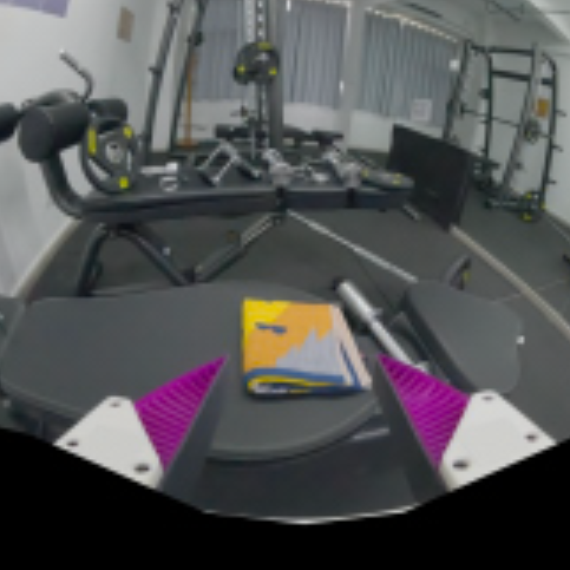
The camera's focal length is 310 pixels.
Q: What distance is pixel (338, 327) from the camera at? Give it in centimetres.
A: approx. 55.0 centimetres
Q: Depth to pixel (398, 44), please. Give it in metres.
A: approx. 3.816 metres
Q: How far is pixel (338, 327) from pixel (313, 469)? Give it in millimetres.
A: approx. 568 millimetres
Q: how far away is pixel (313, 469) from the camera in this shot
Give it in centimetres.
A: approx. 82.7 centimetres
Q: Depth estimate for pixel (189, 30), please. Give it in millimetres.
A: approx. 2950 millimetres
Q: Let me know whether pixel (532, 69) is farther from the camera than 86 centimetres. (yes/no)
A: yes
